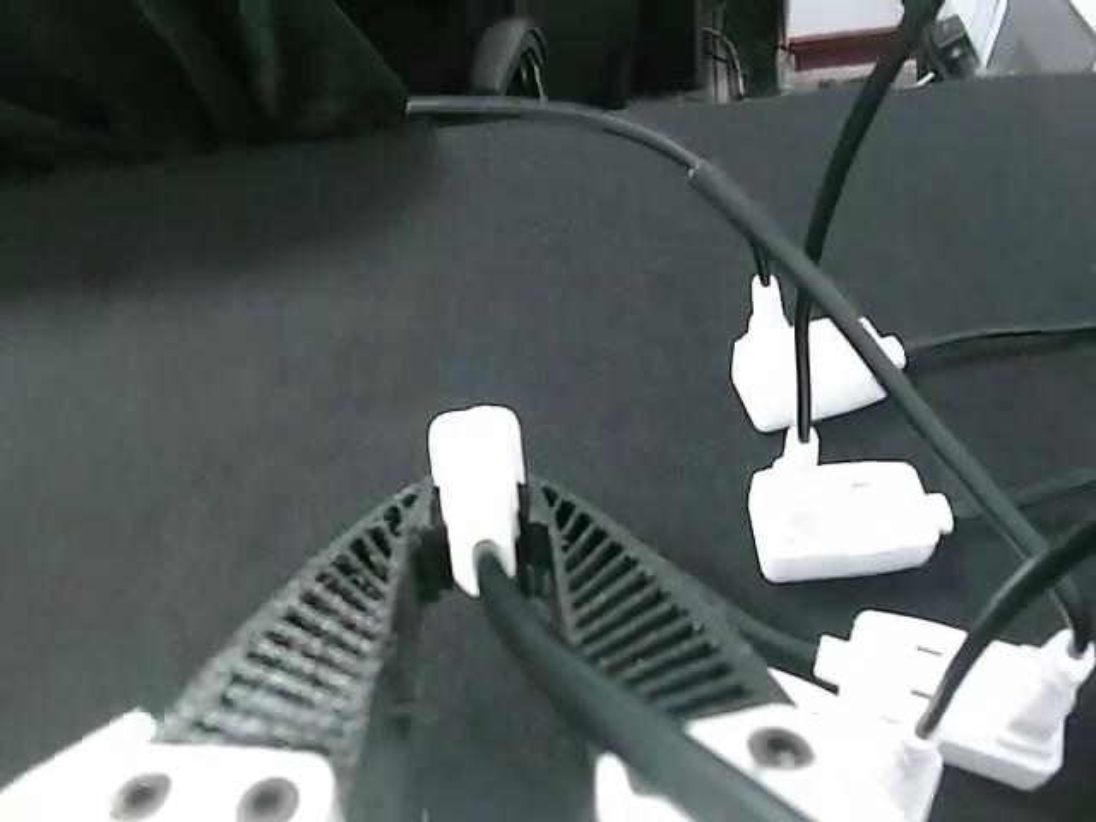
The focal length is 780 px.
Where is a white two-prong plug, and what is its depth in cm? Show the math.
Location: (475, 452)
Edge pixels: (440, 505), (519, 496)
Size in the image = sqrt((519 - 440)^2 + (505 - 496)^2) = 80 px
Real size ≈ 1.3 cm
Distance from the camera = focal length * real size / size in the image = 780 * 1.3 / 80 = 12.7 cm
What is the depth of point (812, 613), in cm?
22.9
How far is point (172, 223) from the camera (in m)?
0.419
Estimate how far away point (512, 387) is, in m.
0.303
